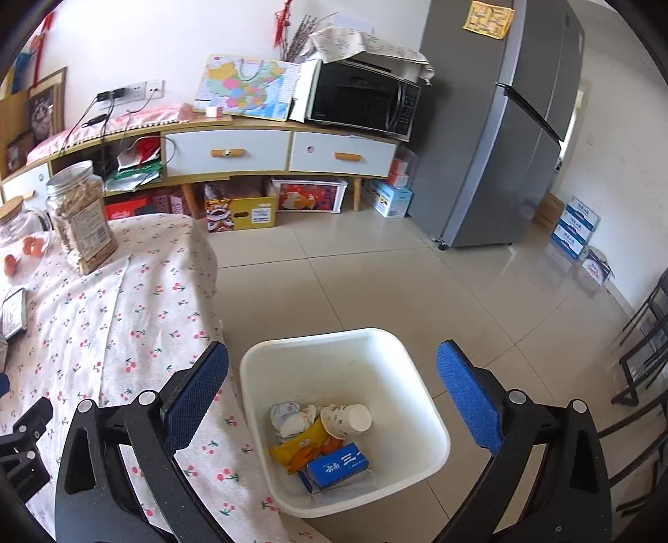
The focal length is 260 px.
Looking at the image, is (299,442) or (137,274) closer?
(137,274)

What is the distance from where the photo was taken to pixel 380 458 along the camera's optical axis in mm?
382

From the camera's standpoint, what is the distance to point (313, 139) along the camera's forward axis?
909mm

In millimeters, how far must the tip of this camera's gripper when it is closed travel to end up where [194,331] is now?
202

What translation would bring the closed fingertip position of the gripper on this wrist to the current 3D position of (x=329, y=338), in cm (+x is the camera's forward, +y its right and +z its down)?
(21.6, -0.8, 5.4)

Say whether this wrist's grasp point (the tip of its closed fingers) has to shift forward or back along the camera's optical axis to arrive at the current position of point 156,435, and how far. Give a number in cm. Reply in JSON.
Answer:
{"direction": "back", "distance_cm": 8.3}

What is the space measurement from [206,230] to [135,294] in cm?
73.2

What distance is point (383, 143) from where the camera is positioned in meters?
1.020

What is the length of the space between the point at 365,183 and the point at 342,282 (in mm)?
755

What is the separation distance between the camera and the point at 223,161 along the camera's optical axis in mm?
831

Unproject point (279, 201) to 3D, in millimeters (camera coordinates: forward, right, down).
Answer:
(1084, -242, -315)

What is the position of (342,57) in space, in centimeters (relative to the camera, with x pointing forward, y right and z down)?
(65.5, 3.0, -74.4)

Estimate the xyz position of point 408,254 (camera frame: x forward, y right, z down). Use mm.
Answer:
(1062, 313, -80)

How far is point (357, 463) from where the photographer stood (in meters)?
0.389

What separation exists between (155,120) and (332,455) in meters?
1.116

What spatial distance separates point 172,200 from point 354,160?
0.806m

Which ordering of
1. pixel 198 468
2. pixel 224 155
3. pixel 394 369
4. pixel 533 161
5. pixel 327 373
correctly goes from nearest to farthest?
pixel 198 468 < pixel 394 369 < pixel 327 373 < pixel 224 155 < pixel 533 161

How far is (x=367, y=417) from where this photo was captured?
41.6cm

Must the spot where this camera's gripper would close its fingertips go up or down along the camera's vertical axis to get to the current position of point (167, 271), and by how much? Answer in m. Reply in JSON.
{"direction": "up", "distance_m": 0.039}

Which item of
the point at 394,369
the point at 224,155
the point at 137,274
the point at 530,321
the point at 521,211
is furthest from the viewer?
the point at 521,211

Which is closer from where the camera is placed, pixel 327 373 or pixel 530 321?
pixel 327 373

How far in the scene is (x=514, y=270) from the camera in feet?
3.886

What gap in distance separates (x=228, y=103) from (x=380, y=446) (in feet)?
4.029

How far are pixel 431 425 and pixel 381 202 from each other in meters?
1.177

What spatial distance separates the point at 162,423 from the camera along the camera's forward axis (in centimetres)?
5.6

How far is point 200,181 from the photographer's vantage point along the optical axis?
84.0cm
